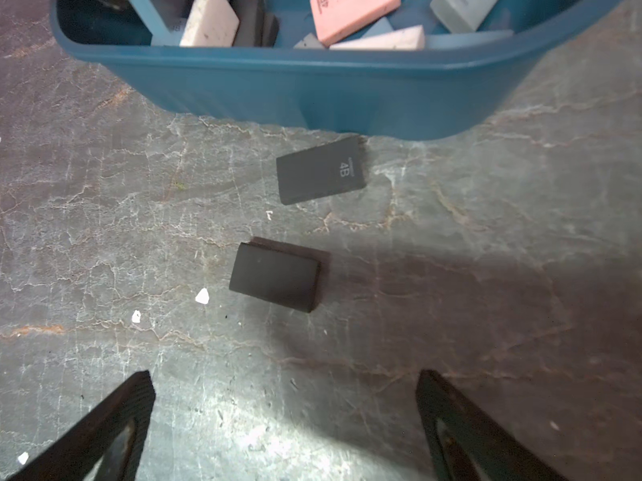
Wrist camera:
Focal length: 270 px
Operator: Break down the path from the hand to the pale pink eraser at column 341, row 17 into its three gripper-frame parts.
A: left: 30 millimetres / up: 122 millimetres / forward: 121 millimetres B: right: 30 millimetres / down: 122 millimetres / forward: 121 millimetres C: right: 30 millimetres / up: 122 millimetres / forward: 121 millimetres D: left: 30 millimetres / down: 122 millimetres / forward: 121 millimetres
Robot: C: right: 30 millimetres / up: 122 millimetres / forward: 121 millimetres
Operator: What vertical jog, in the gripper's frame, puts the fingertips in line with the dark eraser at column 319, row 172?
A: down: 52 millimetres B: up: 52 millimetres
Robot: B: up: 52 millimetres
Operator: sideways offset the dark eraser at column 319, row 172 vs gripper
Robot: Right: 17 millimetres
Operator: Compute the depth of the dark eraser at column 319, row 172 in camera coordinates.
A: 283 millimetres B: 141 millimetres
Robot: B: 141 millimetres
